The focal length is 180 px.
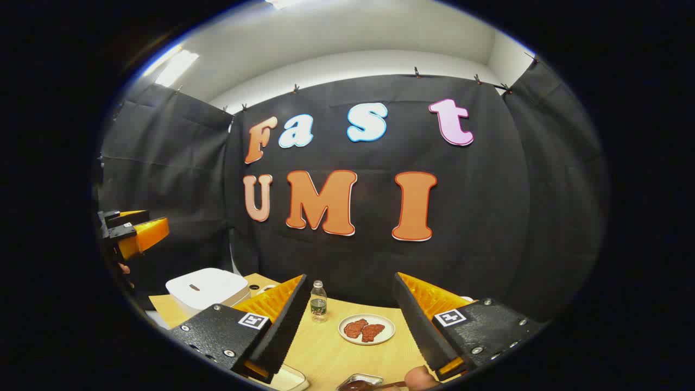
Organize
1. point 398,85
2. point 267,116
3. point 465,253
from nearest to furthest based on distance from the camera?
point 465,253 < point 398,85 < point 267,116

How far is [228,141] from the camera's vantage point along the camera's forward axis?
1.055m

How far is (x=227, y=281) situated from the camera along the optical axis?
0.457 metres

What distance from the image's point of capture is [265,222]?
2.960ft

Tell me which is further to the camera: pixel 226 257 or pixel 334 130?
pixel 226 257

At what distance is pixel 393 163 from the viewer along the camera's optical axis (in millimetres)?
719

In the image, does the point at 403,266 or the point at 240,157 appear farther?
the point at 240,157

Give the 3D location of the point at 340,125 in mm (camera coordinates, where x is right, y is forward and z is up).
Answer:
(-41, 796, 415)

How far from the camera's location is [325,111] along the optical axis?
82.7cm

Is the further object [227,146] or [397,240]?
[227,146]

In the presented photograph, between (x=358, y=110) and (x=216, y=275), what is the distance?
3.469 ft

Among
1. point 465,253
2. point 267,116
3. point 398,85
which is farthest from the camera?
point 267,116

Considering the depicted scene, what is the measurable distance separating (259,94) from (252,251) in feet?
4.398

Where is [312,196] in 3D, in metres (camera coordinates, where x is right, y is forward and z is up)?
(-0.172, 0.811, 0.014)

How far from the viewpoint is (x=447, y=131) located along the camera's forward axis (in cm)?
65.8

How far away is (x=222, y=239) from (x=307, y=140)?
0.965 metres

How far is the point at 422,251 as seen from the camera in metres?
0.664

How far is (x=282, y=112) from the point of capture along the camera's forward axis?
0.915m

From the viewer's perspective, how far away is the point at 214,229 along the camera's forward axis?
3.039 feet

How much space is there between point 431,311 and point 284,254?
2.996 feet

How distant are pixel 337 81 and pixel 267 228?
1.072 metres

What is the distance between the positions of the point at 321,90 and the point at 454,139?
0.795 metres

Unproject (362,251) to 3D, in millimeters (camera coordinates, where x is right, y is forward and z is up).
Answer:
(59, 736, -257)
